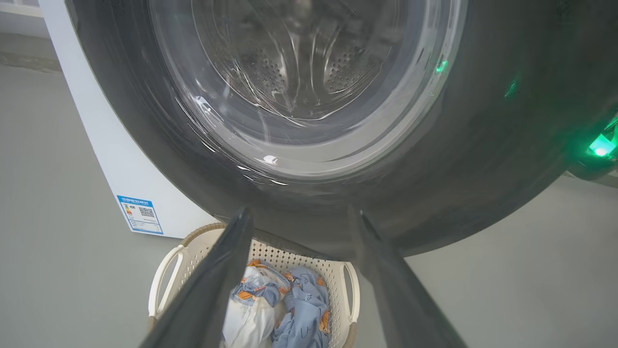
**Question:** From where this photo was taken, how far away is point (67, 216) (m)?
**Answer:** around 0.526 m

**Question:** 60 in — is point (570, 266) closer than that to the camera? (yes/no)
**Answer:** yes

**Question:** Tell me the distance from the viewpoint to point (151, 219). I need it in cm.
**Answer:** around 47.7 cm

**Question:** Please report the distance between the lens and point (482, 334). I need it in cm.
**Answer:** around 50.0 cm

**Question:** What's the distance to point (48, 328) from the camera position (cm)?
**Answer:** around 36.3 cm

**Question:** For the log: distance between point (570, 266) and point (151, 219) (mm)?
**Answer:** around 1198 mm

